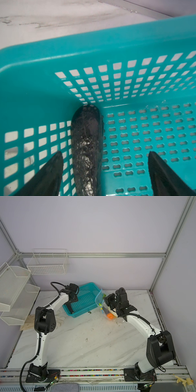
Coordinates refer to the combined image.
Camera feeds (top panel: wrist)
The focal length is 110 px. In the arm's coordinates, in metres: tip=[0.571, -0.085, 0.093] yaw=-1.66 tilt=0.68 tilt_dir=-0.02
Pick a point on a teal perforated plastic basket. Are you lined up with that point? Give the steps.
Teal perforated plastic basket: at (105, 41)
Where the gripper would land if lowered vertically: (108, 143)
Gap right in the picture ≈ 0.003 m
Gap up in the picture ≈ 0.073 m
Picture right, in the arm's axes = (cos(yaw), sin(yaw)) = (cos(-1.66), sin(-1.66)) = (-0.089, -0.996)
Picture up, in the arm's axes = (-sin(yaw), cos(yaw)) = (0.996, -0.089)
Move = gap right × picture right + gap up × picture up = 0.003 × (-0.089, -0.996) + 0.073 × (0.996, -0.089) = (0.072, -0.009) m
Goal = tip + move = (0.571, -0.085) + (0.072, -0.009) = (0.643, -0.094) m
Length of the move = √(0.072² + (-0.009)²) = 0.073 m
Lined up (within 0.02 m)? 0.073 ≥ 0.02, so no
